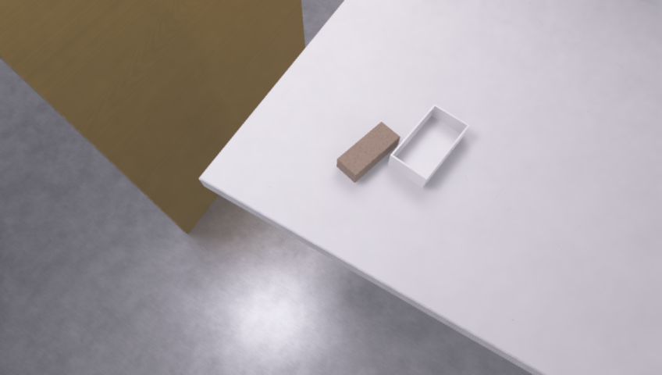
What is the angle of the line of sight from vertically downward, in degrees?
26
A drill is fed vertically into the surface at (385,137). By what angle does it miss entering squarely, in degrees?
0
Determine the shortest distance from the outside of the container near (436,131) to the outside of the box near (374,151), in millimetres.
8
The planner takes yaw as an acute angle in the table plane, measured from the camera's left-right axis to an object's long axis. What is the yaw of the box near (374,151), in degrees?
44
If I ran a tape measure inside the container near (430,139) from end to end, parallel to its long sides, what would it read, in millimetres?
111
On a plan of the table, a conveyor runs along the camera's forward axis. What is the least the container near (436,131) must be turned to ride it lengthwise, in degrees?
40
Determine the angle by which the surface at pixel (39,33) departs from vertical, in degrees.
0
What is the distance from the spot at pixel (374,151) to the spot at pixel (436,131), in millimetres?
114
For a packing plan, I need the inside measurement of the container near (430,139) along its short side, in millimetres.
57
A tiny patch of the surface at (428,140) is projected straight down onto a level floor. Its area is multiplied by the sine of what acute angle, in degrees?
90
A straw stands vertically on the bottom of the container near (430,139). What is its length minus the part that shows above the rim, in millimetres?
25
